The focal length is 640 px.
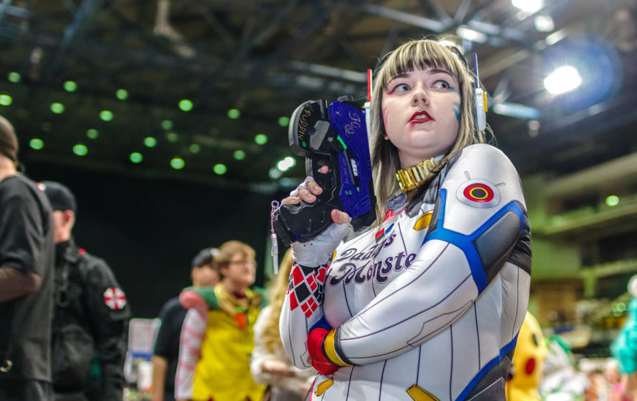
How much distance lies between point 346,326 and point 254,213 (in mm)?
13787

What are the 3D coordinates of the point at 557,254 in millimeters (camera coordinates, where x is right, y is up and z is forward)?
(6688, -1521, 18016)

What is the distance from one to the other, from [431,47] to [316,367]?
2.49 feet

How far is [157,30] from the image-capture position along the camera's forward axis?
927cm

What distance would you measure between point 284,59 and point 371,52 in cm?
140

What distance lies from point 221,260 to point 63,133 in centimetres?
933

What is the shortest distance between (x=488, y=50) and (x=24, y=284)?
9.09m

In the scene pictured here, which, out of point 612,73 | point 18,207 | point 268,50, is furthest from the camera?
point 268,50

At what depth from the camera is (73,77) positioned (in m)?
10.8

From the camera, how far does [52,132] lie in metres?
12.4

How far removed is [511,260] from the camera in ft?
4.16

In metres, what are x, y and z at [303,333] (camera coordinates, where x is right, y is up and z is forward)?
(-0.03, -0.28, 1.37)

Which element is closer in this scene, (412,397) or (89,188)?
(412,397)

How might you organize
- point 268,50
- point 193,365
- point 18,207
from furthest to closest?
point 268,50, point 193,365, point 18,207

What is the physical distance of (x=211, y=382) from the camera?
160 inches

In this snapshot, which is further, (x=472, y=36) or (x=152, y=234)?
(x=152, y=234)

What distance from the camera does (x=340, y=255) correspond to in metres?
1.48

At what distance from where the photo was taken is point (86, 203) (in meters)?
13.4

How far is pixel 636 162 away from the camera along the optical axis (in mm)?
13820

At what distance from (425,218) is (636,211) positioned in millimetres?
15565

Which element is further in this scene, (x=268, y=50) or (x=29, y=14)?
(x=268, y=50)

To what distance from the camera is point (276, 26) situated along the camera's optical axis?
9.48m

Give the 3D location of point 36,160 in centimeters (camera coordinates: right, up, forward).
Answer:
(-564, 80, 1287)
